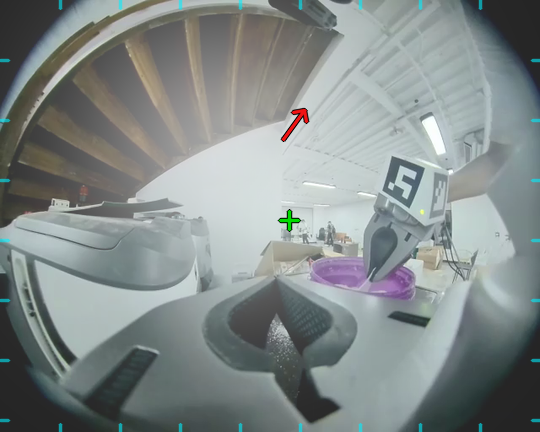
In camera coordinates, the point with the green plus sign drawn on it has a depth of 473.9 cm.
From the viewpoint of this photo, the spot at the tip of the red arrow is 119.7 cm away.
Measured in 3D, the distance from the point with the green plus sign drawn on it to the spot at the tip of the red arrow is 382.2 cm.
